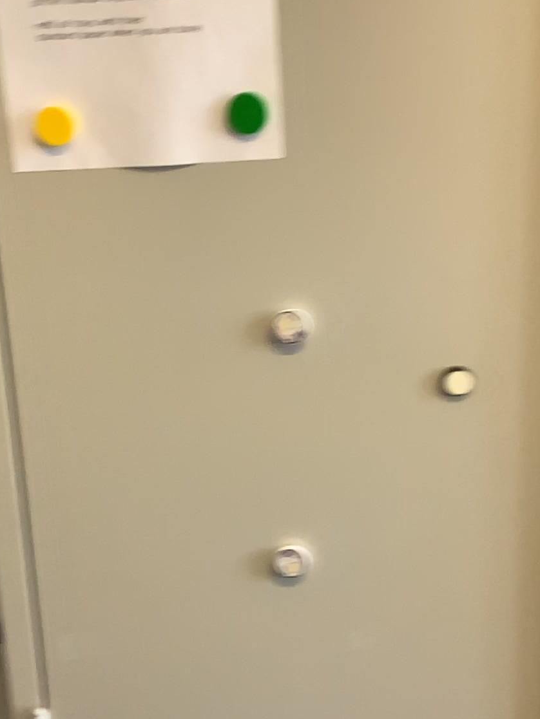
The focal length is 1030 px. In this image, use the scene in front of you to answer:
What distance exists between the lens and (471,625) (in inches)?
36.3

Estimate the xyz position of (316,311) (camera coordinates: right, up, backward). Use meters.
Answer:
(0.04, 0.04, -0.83)

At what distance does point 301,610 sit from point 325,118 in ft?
1.41

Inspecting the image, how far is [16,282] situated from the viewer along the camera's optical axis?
32.9 inches

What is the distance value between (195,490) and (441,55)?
0.41 metres

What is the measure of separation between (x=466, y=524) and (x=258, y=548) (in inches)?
7.1

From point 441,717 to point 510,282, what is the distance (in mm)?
413

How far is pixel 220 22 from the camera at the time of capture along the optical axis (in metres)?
0.76

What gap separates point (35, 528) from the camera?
903 millimetres

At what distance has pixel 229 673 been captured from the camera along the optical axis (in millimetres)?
940

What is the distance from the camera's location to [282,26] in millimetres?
774

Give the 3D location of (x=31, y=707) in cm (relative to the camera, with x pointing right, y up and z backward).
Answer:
(-22, -32, -95)

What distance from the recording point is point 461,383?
848mm

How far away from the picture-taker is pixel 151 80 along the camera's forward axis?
783mm

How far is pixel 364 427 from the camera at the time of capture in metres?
0.87

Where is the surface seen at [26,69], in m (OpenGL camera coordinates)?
(-0.19, 0.22, -0.79)
